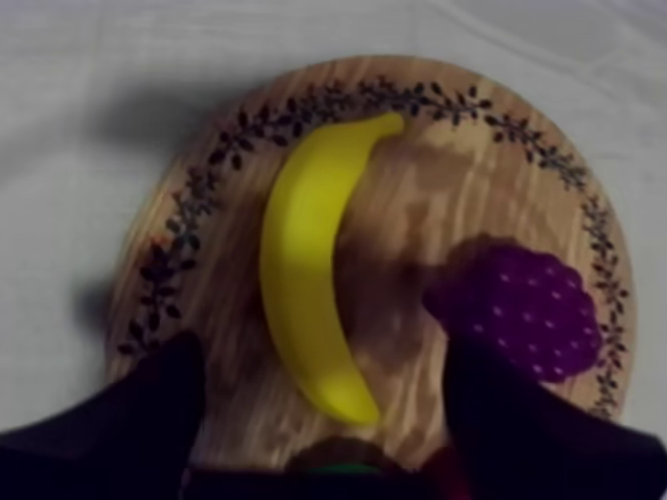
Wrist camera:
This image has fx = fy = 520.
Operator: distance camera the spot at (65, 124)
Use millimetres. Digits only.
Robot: 214
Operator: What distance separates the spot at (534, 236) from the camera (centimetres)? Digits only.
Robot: 27.8
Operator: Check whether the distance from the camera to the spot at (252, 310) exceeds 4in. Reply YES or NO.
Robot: YES
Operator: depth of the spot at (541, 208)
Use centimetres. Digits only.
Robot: 27.6
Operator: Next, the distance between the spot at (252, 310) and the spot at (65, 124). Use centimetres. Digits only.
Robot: 12.5
